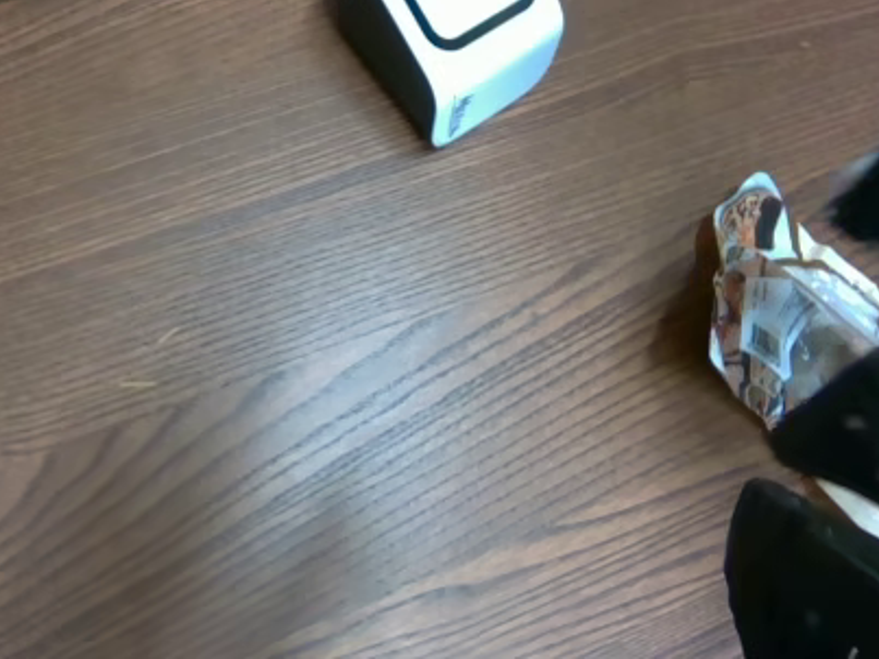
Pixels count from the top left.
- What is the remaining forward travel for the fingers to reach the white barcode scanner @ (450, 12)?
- 11.9 in.
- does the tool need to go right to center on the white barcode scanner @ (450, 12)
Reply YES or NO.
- YES.
